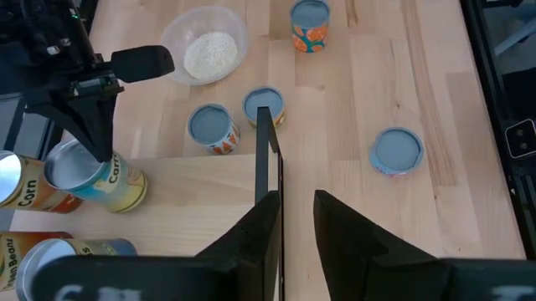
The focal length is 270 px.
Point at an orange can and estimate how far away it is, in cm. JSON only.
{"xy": [27, 192], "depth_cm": 31.4}
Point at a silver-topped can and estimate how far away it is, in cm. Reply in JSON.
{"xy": [106, 183], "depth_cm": 31.0}
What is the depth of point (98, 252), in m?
0.300
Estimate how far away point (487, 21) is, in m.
0.439
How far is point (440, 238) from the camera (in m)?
0.354
